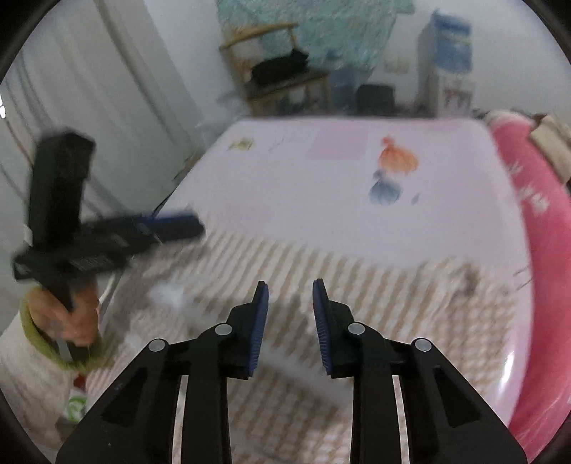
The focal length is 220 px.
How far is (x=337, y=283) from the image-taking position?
17.9cm

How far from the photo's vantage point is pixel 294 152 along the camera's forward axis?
353mm

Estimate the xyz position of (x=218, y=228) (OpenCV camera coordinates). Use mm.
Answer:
(-90, -7, 264)

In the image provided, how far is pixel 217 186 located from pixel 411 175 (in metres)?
0.30

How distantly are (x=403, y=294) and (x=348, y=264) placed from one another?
2.21 inches

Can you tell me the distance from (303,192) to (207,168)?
0.707 ft

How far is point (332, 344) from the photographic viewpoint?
72mm

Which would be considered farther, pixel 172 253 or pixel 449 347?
pixel 172 253

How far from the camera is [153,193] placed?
1.19 metres

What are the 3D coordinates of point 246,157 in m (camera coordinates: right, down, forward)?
(-0.081, -0.141, 0.377)

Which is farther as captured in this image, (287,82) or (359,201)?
(287,82)

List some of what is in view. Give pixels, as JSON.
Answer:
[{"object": "pink roll", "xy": [535, 203]}, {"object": "tall blue-and-white box", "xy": [450, 57]}]

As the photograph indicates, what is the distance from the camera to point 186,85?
1021 mm

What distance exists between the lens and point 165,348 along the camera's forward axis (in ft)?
0.20

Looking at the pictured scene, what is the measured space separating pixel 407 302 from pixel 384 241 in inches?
3.32

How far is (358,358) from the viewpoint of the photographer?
64mm

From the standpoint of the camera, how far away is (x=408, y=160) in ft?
0.91
